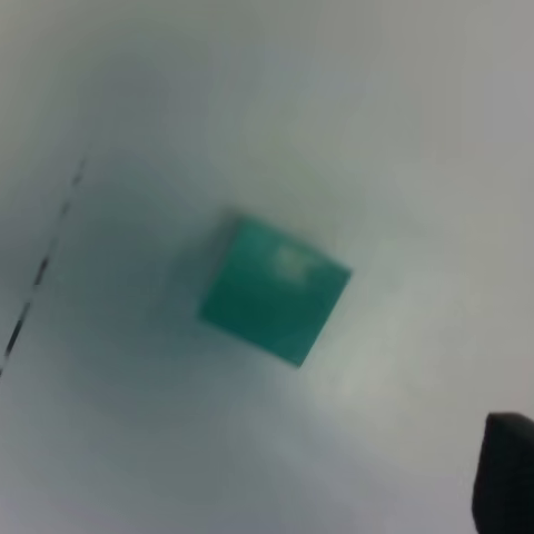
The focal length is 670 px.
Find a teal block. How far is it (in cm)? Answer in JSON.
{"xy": [276, 289], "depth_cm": 24.2}
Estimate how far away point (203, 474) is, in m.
0.278
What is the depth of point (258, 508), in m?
0.279
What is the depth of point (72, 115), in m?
0.264
